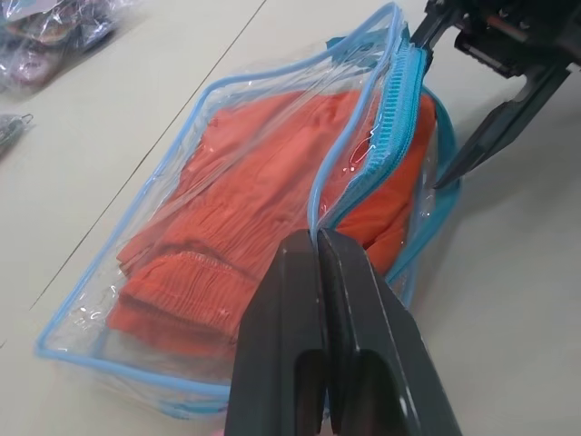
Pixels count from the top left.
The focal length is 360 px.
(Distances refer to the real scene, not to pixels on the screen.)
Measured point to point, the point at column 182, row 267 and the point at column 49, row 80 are 56.0 cm apart.
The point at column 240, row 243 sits 16.2 cm from the camera.
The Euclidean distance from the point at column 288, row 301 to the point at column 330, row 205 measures 4.3 cm.
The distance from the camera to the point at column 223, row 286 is 16.0 cm.
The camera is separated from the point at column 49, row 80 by 55.0 cm.
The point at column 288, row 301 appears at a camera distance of 6.3 cm.
